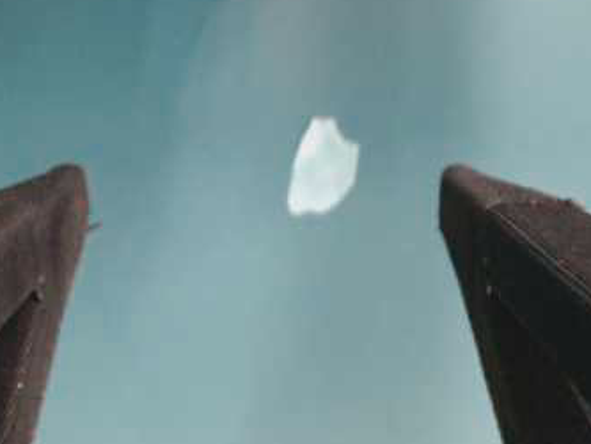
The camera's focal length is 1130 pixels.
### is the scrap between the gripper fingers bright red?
no, it's white

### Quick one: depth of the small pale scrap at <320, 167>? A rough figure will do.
About 8 inches.

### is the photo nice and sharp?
not really, it looks soft and a bit blurry.

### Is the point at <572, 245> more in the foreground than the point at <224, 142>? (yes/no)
Yes.

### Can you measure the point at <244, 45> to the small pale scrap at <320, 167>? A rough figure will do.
About 1 inch.

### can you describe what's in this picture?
a small, irregular white piece lies on a plain blue-green surface, with two dark gripper fingers on either side.

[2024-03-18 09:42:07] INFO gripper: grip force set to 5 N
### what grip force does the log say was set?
5 N

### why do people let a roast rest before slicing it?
resting helps the meat hold onto its juices when you cut it.

